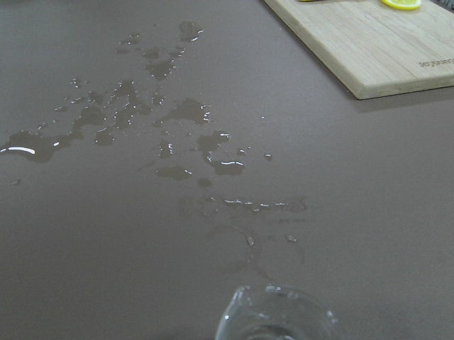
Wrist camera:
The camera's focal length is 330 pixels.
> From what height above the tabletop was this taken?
190 millimetres
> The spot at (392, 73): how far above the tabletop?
18 millimetres
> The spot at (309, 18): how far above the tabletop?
18 millimetres
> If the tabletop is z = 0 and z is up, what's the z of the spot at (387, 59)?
18 millimetres
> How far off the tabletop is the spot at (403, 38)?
18 millimetres
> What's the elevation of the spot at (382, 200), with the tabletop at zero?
0 millimetres
